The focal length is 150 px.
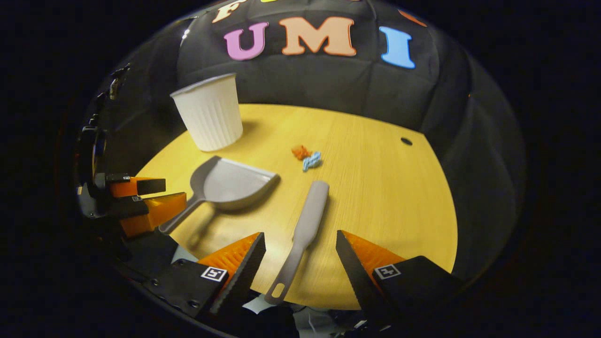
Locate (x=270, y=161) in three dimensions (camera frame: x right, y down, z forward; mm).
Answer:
(-60, -60, 353)

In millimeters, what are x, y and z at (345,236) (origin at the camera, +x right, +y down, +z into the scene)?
(46, 56, 131)

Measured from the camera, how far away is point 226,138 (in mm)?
392

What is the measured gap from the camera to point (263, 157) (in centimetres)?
36.4

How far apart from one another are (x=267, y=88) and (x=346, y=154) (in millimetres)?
577

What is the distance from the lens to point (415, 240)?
0.208 m

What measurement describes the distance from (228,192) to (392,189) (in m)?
0.347

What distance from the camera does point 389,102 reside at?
19.88 inches

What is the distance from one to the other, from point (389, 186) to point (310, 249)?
228 mm

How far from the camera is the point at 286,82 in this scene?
57.5 centimetres

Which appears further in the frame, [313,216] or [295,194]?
[295,194]

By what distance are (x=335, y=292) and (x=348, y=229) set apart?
120mm

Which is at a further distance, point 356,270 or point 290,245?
point 290,245

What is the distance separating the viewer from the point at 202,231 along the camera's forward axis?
23.8 centimetres

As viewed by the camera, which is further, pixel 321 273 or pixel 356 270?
pixel 321 273

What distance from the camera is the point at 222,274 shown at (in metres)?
0.067

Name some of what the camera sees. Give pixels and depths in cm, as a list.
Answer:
- white ribbed bin [209, 112]: 30.0 cm
- dustpan [225, 185]: 30.5 cm
- grey broom [303, 227]: 19.6 cm
- desk [385, 197]: 27.6 cm

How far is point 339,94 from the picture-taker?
559 millimetres
